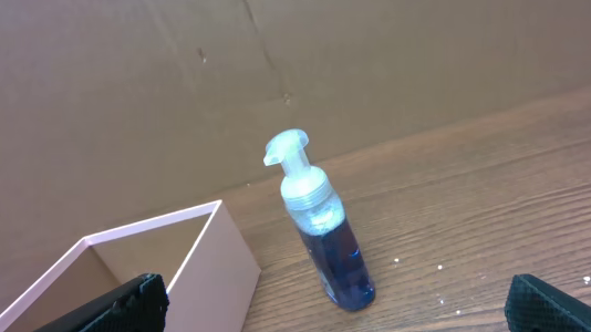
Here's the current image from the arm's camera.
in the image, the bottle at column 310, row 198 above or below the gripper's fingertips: above
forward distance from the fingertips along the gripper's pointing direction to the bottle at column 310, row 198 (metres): 0.176
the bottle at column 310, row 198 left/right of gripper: left
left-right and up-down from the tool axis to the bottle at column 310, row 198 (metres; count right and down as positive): -0.017, 0.072
